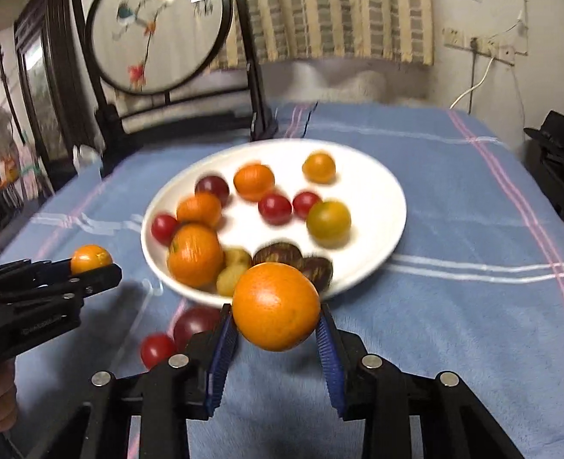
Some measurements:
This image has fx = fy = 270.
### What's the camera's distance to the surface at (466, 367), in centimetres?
The depth is 12.9 cm.

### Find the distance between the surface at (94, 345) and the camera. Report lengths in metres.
I'd estimate 0.174 m.

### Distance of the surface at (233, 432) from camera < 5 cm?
no

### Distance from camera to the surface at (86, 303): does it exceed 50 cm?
no

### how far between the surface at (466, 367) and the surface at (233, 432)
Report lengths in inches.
Best guess: 6.2 in.

